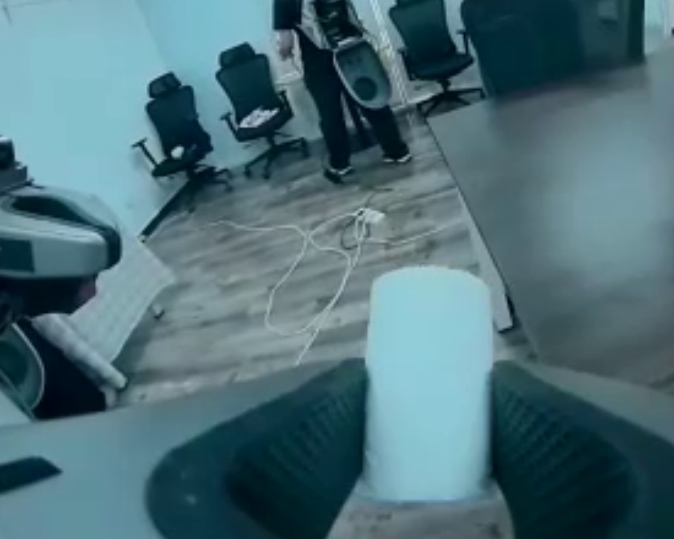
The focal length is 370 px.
Operator: Which has more distance from the camera: the point at column 650, row 383 or the point at column 471, row 197?
Robot: Of the point at column 471, row 197 and the point at column 650, row 383, the camera is farther from the point at column 471, row 197.
Operator: How far into the scene is the white cylinder, counting from the camera? Round it.
Robot: Along the camera's viewing axis, the white cylinder is 4 inches out.
Operator: Which is more close to camera, the point at column 104, row 376 or the point at column 361, row 346?
Robot: Of the point at column 104, row 376 and the point at column 361, row 346, the one in front from the camera's view is the point at column 361, row 346.
